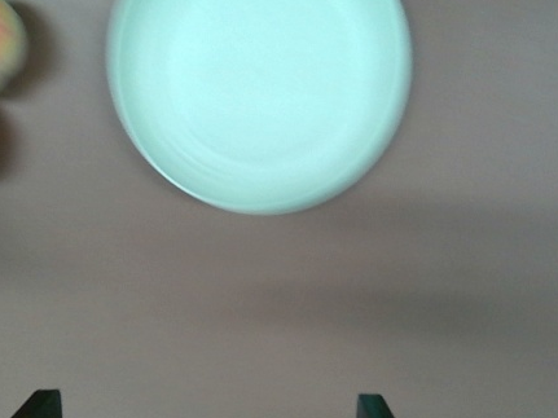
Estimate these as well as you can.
To aim directly at the green plate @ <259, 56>, the end effector must shift, in its own camera frame, up.
The arm's lateral step to align the jaws with the green plate is 2.4 centimeters right.
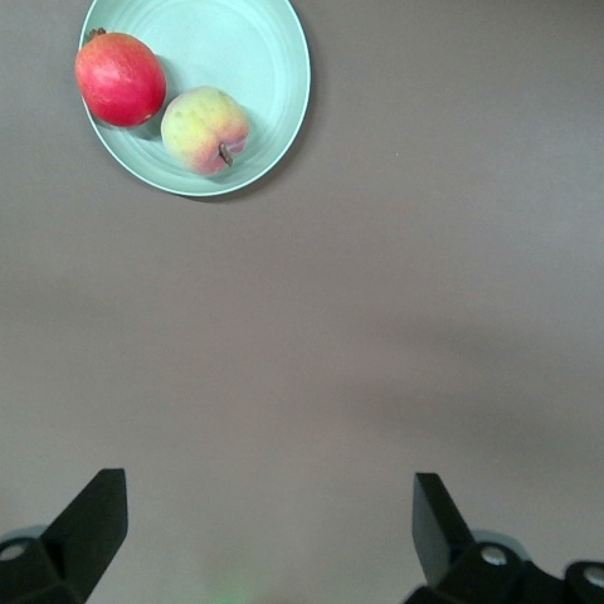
To aim directly at the red fruit @ <121, 77>, the end effector must shift, in its own camera frame, up.
The arm's lateral step to align the jaws with the green plate @ <253, 64> is 3.9 centimeters left.
